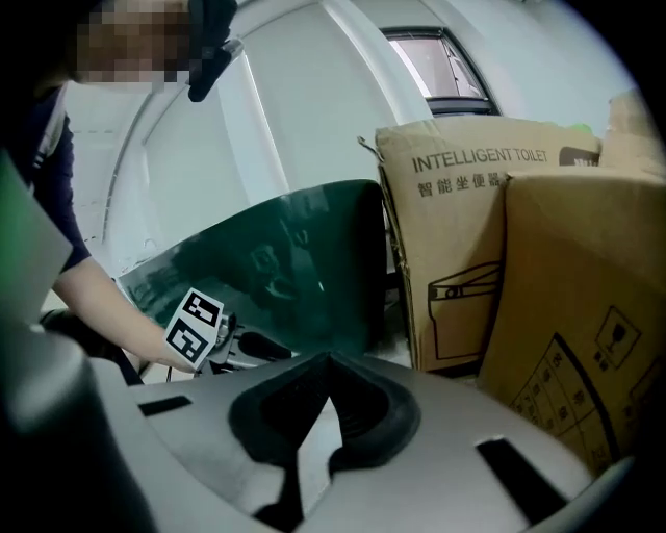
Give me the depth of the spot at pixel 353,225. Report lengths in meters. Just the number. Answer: 0.312
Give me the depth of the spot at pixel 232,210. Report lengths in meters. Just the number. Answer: 1.017
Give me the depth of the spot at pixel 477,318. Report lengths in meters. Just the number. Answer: 0.227
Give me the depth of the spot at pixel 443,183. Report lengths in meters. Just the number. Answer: 0.158
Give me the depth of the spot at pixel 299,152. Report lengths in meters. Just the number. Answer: 0.825
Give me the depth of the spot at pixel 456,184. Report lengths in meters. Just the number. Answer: 0.153
